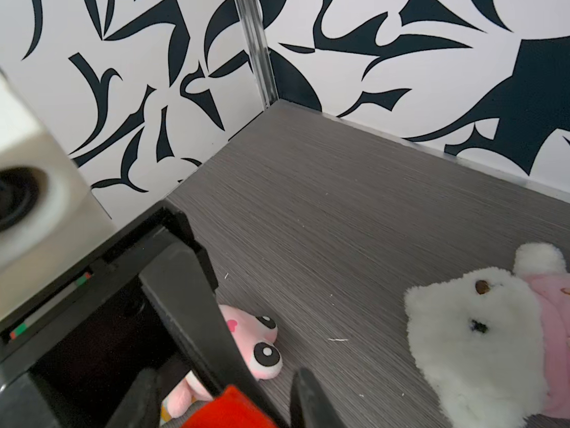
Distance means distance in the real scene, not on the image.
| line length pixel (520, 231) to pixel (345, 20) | 39.3 centimeters |
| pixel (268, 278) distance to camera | 52.8 centimeters |
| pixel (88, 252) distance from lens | 12.1 centimeters |
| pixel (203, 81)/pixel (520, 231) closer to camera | pixel (520, 231) |
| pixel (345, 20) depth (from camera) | 58.9 centimeters |
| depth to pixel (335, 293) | 49.3 centimeters |
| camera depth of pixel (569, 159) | 51.3 centimeters |
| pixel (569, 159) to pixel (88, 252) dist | 59.7 centimeters |
